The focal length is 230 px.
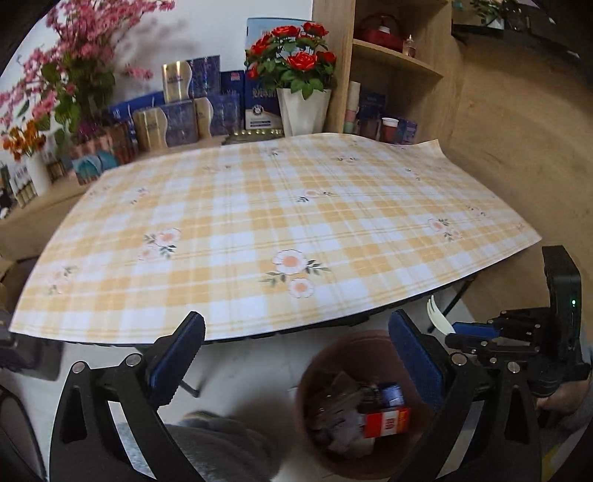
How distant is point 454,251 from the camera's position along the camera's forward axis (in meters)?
0.292

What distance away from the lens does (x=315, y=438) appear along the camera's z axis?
11.03 inches

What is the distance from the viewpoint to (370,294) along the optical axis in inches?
9.06

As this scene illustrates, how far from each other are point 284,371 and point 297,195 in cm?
51.7

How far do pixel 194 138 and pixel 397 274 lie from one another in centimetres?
79.6

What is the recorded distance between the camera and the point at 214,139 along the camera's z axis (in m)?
0.738

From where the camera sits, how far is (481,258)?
0.283 m

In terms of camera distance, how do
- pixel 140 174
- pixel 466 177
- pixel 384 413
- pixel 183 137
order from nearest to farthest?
1. pixel 384 413
2. pixel 140 174
3. pixel 466 177
4. pixel 183 137

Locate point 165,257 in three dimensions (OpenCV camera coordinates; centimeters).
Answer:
(-16.2, 1.3, 25.3)

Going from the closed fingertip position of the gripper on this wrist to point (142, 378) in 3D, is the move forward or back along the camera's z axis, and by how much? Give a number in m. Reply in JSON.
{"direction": "back", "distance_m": 0.074}

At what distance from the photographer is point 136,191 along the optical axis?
0.380 metres

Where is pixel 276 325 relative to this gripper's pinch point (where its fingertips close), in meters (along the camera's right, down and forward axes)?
(-0.016, 0.037, 0.069)

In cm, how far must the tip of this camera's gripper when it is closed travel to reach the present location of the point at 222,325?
10.0

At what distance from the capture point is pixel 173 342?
77 mm

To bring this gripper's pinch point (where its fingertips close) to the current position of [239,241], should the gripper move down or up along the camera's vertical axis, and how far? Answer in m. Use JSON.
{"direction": "up", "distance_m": 0.041}

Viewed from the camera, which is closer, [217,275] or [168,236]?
[217,275]

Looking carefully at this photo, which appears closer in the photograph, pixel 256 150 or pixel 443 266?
pixel 443 266

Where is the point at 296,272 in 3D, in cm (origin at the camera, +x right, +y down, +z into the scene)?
(0.2, 2.9, 25.0)

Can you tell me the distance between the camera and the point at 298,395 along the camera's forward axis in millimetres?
276

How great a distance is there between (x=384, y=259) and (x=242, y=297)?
176 millimetres

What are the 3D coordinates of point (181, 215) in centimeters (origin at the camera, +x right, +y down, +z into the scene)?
(-17.5, -4.8, 32.1)

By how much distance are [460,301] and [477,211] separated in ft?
1.953

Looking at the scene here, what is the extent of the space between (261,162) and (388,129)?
0.556 m

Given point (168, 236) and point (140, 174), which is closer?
point (168, 236)

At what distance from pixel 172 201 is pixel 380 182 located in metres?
0.408

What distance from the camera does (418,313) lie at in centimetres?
76.3

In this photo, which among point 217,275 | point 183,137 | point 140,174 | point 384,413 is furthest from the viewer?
point 183,137
